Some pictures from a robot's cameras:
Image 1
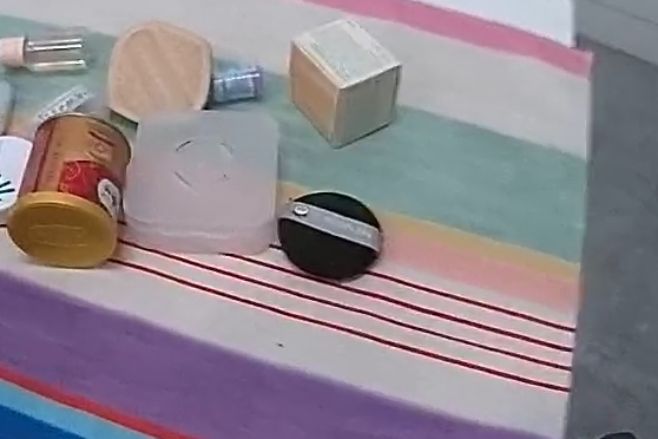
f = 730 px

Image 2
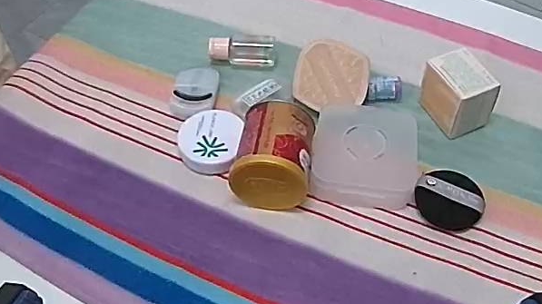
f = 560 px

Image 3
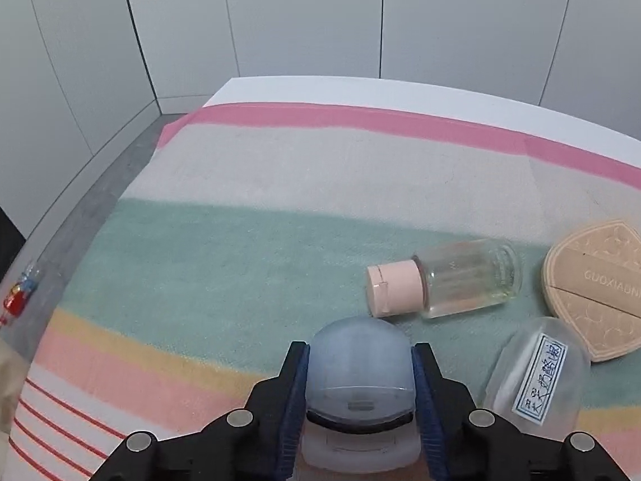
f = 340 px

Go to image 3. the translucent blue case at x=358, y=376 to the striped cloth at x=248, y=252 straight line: 8.1cm.
